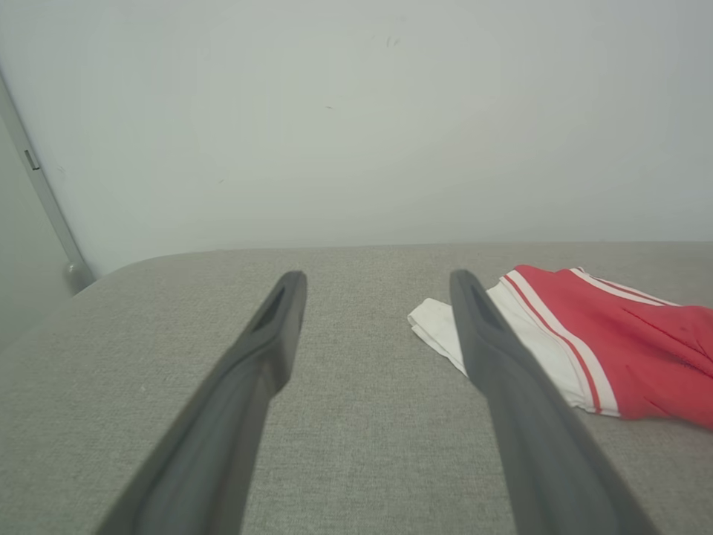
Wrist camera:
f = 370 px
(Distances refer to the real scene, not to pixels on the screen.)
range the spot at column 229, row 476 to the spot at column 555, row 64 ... 0.666 meters
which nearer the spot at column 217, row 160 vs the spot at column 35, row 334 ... The spot at column 35, row 334
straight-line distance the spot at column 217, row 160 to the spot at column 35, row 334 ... 0.386 meters
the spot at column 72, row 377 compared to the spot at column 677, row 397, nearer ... The spot at column 677, row 397
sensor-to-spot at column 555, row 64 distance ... 0.522 meters
